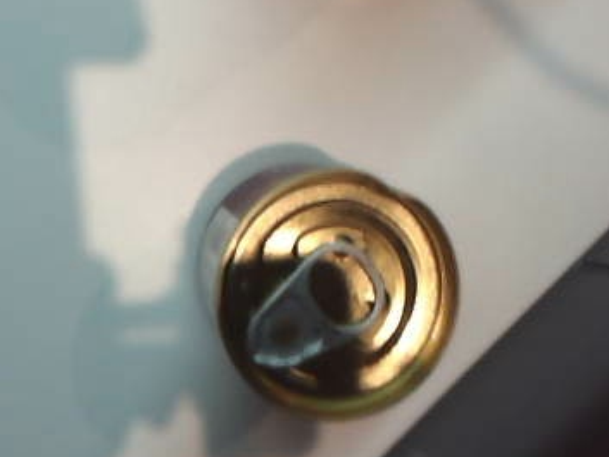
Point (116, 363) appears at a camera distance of 19.9 centimeters.
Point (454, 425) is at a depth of 55.2 centimeters.
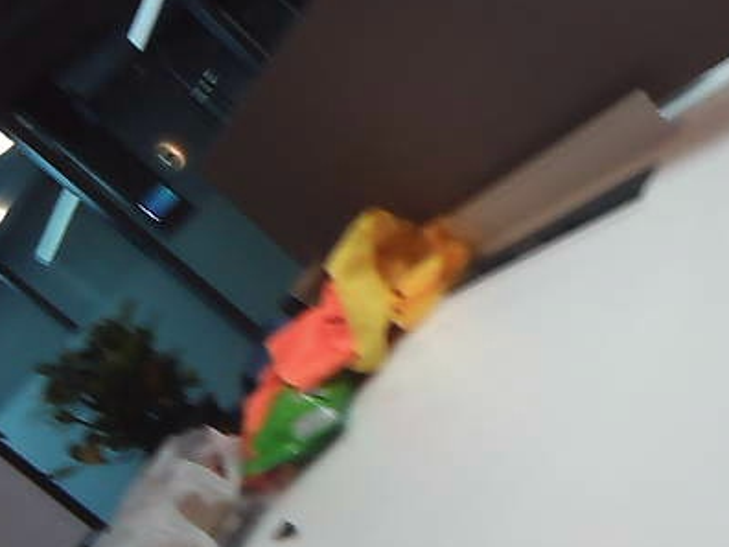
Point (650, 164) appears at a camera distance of 76.9 centimeters.
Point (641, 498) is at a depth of 41.5 centimeters.
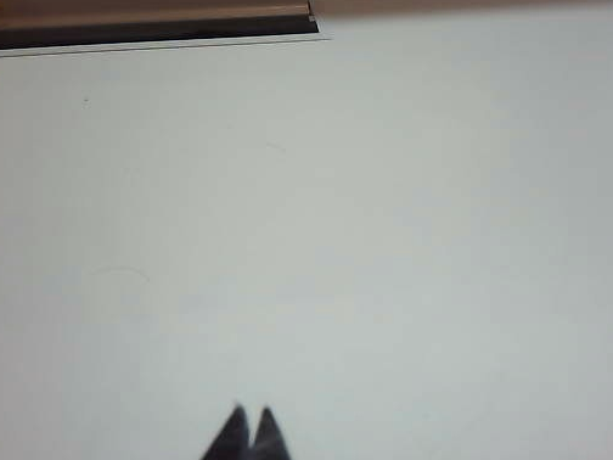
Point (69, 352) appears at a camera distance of 25.0 centimeters.
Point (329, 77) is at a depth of 45.9 centimeters.
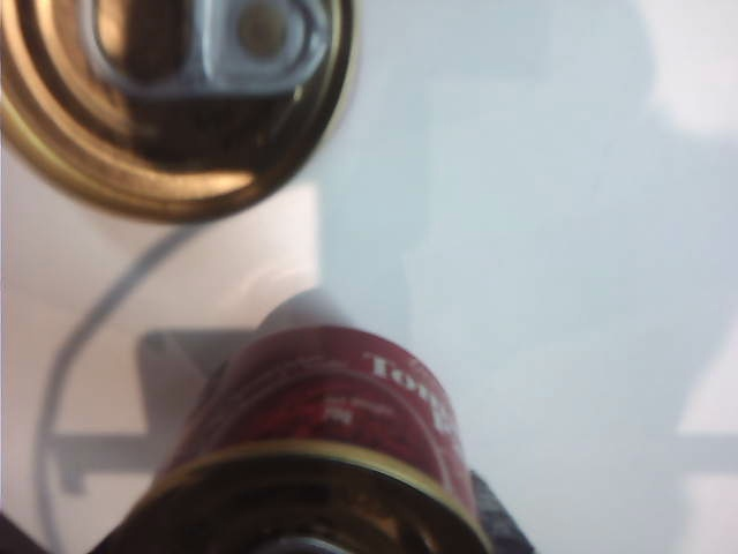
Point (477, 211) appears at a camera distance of 10.9 centimeters.
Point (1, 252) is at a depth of 11.4 centimeters.
